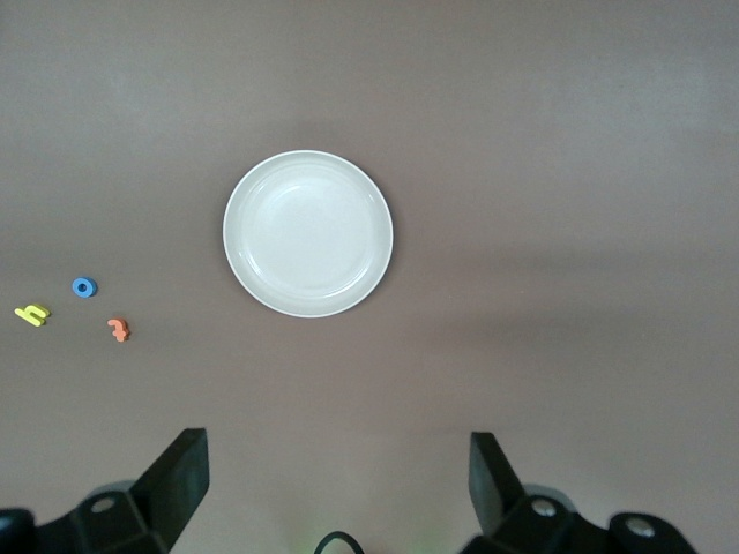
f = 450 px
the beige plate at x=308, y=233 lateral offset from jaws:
6.3 centimeters left
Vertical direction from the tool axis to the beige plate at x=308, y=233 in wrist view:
up
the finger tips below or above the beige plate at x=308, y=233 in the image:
below
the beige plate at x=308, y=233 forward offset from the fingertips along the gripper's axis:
39.3 centimeters
